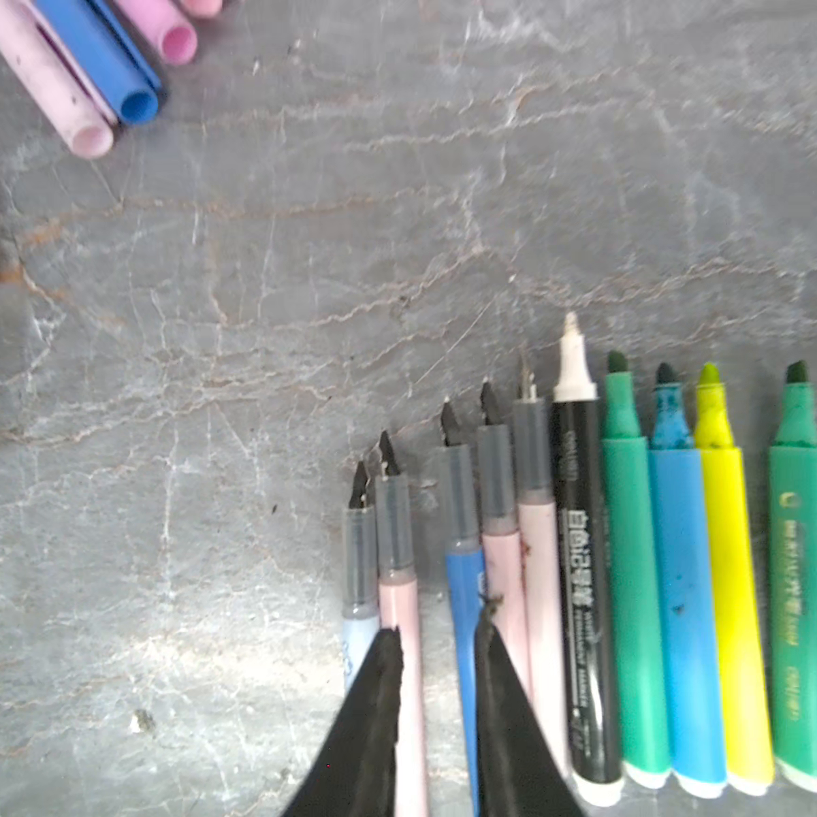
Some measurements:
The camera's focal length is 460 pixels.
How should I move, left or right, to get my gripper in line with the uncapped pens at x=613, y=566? right
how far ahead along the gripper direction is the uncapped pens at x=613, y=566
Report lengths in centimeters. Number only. 4.2
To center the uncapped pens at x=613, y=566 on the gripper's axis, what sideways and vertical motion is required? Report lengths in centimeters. 5.6 right, 2.1 down
